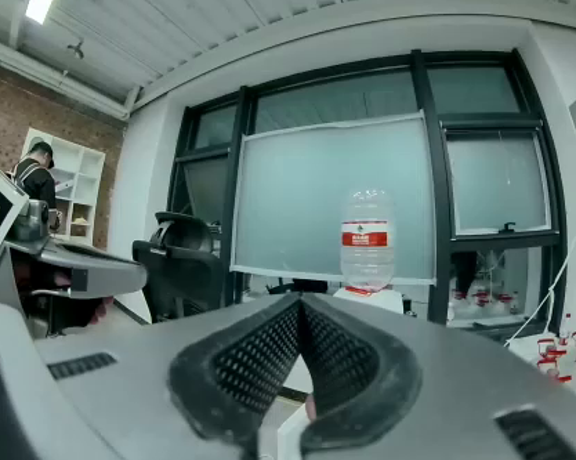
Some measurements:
depth order point (239, 126) vs point (402, 94) - farther:
Point (239, 126)
viewer distance to point (286, 51):
1.26 metres
nearest pick (point (270, 113), point (333, 170)):
Point (333, 170)
point (419, 68) distance to camera:
1.06 metres
point (253, 216) depth estimate:
1.74 metres
